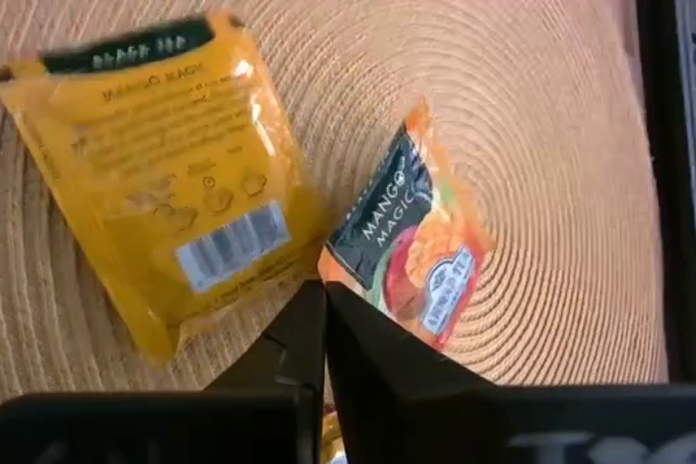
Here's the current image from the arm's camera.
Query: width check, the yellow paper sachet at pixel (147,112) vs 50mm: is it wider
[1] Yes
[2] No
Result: 1
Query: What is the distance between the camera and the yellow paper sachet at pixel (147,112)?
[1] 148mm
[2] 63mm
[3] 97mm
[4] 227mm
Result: 3
